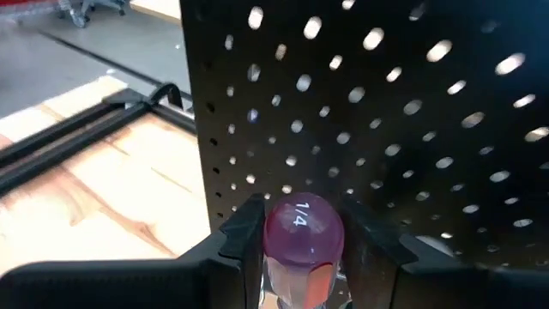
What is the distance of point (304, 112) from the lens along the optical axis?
143 mm

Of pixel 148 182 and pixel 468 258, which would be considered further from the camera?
pixel 148 182

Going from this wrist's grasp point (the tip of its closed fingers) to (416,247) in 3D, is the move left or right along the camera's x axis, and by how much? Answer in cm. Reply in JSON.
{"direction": "right", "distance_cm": 2.2}

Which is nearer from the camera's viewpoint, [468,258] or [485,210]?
[485,210]

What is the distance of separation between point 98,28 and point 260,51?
11.863 feet

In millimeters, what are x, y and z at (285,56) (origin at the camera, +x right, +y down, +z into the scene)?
(4, -46, 128)

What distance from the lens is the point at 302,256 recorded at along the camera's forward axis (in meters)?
0.086

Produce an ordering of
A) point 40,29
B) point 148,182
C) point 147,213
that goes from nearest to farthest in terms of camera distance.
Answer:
point 147,213 < point 148,182 < point 40,29

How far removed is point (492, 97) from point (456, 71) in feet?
0.062

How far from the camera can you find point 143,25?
3.079m

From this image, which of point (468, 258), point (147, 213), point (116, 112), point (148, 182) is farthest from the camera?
point (116, 112)

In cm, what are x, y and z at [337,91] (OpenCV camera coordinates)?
(2.9, -3.1, 13.1)

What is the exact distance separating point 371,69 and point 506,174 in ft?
0.274

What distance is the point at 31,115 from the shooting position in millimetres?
508

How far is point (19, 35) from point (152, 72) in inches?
60.35

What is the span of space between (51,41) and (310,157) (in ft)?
11.351

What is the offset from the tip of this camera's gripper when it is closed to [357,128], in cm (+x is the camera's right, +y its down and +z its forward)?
(3.1, -3.3, 3.1)

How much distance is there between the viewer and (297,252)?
8.6 cm

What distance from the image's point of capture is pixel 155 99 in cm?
53.9

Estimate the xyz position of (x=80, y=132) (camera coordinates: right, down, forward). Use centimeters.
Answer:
(-34.0, -4.1, 47.7)

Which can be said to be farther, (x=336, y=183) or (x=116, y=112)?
(x=116, y=112)

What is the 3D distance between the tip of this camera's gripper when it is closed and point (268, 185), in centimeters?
7.9

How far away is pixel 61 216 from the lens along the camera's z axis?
0.365 m

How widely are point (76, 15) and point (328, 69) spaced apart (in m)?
3.723

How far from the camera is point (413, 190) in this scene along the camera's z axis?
6.05 inches

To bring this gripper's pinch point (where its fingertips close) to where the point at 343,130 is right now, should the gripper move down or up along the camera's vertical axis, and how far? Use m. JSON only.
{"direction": "up", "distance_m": 0.032}

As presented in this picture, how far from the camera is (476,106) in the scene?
11.6 centimetres
